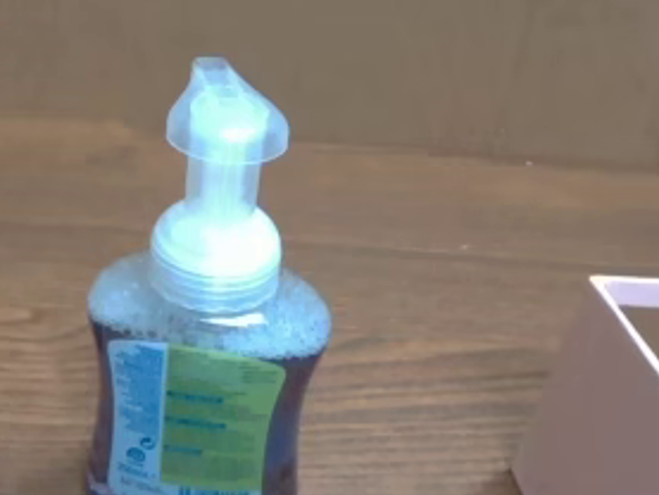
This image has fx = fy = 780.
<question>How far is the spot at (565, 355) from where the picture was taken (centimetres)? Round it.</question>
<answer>about 31 cm</answer>
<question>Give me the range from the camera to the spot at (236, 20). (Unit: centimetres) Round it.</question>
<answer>about 56 cm</answer>
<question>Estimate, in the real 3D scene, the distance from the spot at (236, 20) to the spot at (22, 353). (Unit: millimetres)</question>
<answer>about 310 mm</answer>
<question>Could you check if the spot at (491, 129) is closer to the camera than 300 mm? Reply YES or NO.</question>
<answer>NO</answer>
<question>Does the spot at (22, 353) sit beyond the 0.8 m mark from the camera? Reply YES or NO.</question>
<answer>NO</answer>
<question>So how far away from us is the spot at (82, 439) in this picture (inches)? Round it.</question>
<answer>about 13 in</answer>
